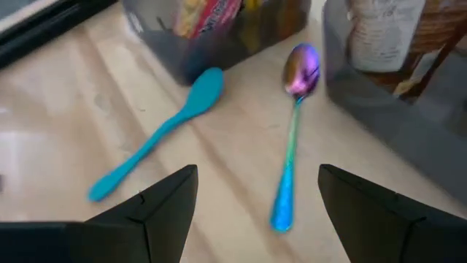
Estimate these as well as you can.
1. If the column index for the iridescent spoon at 292,139 were accidentally copied from the teal spoon at 157,135, would it be too small or too large, with columns numbered left to right? Return JSON.
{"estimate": "too small"}
2. To find the iridescent spoon at 292,139 in the image after spotting the teal spoon at 157,135, should I look right or left? Return JSON.
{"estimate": "right"}
